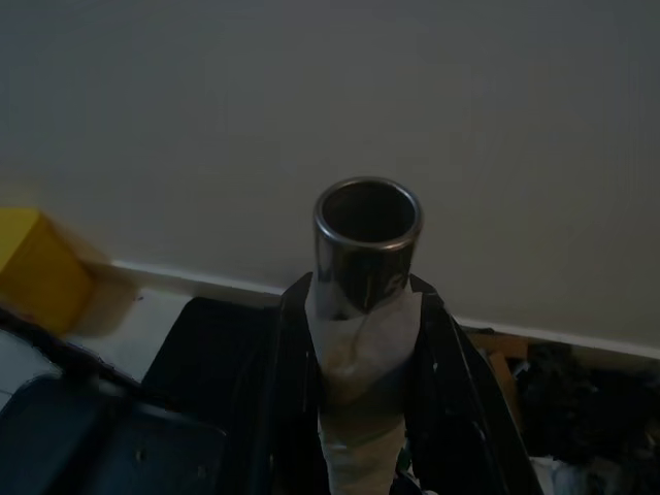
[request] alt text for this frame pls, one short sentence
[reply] A shiny, open-ended metal tube with a pale wrapping, in a dim room.
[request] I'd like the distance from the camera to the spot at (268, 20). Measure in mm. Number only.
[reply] 290
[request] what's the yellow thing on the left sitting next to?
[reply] The wall
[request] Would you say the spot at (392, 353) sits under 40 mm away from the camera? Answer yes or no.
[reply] no
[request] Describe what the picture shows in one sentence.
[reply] A dim view of a hollow metal tube with whitish wrapping below its rim, with dark objects around it, a yellow block at the left and a plain grey wall behind.
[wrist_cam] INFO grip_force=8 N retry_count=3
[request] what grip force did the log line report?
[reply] The log reports a grip force of 8 N.
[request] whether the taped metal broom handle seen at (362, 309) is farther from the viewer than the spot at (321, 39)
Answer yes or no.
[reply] no
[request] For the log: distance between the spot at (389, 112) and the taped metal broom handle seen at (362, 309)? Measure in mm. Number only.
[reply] 286
